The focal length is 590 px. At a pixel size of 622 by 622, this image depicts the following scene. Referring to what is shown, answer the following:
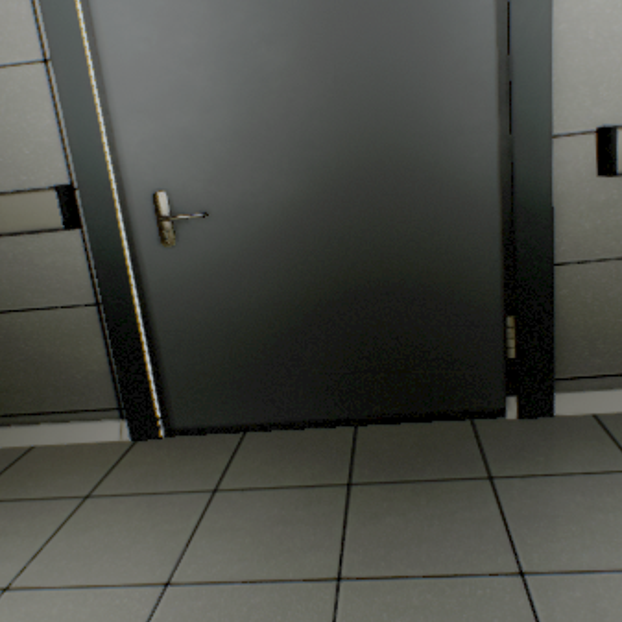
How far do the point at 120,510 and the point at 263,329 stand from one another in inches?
34.7

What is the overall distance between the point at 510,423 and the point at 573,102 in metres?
1.28

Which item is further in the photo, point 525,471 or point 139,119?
point 139,119

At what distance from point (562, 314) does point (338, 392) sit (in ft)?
3.21

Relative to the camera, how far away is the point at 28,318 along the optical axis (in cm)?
266

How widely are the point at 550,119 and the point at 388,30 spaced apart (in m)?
0.68

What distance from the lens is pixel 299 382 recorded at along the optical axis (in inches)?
101

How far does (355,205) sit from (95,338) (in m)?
1.29

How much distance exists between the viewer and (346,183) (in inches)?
91.5

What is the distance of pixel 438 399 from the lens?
2496 mm

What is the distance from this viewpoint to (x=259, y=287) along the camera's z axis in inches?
97.3

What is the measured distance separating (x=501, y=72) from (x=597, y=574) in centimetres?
170

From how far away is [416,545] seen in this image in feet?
5.71

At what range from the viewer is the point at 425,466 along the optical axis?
2.18m

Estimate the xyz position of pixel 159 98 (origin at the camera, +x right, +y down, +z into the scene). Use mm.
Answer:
(-581, -819, 2333)

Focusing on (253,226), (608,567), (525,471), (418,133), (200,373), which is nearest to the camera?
(608,567)

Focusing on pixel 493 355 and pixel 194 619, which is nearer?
pixel 194 619

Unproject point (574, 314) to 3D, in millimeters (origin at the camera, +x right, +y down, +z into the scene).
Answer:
(1076, 17, 2355)

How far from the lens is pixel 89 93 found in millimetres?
2353

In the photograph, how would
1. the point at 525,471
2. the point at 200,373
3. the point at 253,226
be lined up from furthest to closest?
the point at 200,373 → the point at 253,226 → the point at 525,471

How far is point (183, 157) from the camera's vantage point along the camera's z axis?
7.81 ft

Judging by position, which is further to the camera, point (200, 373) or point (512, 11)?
point (200, 373)

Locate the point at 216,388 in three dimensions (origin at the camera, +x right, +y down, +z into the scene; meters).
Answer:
(-0.41, 0.34, 2.61)
